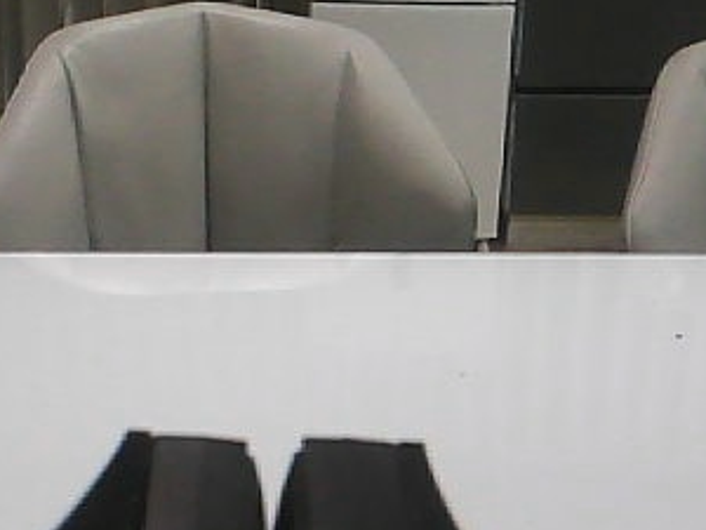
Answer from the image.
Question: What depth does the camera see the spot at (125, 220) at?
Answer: That's 1152 mm.

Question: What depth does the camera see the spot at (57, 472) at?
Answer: That's 561 mm.

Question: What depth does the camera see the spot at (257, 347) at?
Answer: That's 726 mm.

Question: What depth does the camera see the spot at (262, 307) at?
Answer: That's 797 mm.

